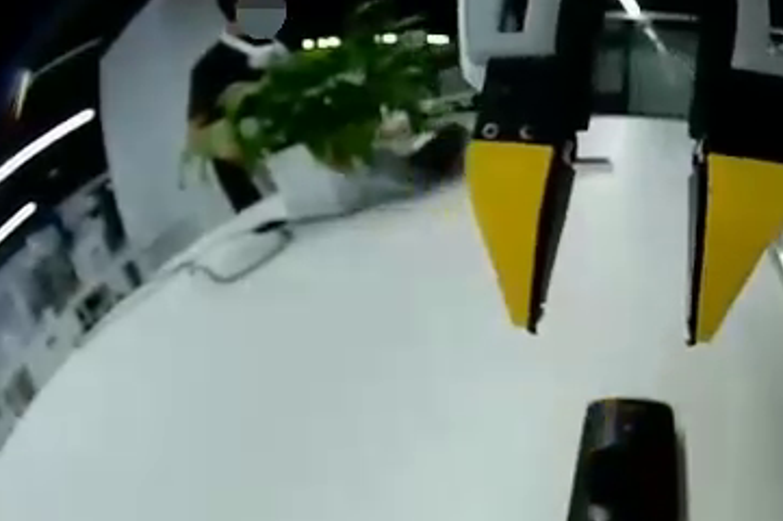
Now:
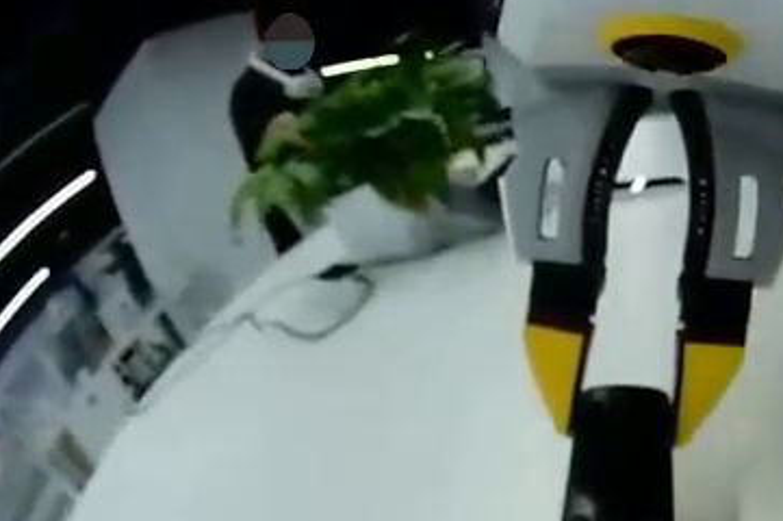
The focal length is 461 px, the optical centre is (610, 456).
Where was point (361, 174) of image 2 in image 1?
[296, 132]
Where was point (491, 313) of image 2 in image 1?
[370, 262]
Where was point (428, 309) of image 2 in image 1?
[323, 258]
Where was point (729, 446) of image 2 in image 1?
[519, 375]
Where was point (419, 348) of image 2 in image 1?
[300, 289]
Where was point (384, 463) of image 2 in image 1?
[231, 382]
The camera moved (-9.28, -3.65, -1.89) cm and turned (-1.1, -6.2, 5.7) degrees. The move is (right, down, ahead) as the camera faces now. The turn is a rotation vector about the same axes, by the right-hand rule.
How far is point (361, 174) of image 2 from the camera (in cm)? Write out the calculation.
Match in image 1: (296, 132)
Lens distortion: too large to triangulate
Estimated depth ≈ 42.6 cm
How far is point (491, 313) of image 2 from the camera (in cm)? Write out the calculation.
Match in image 1: (370, 262)
Lens distortion: too large to triangulate
Estimated depth ≈ 40.1 cm
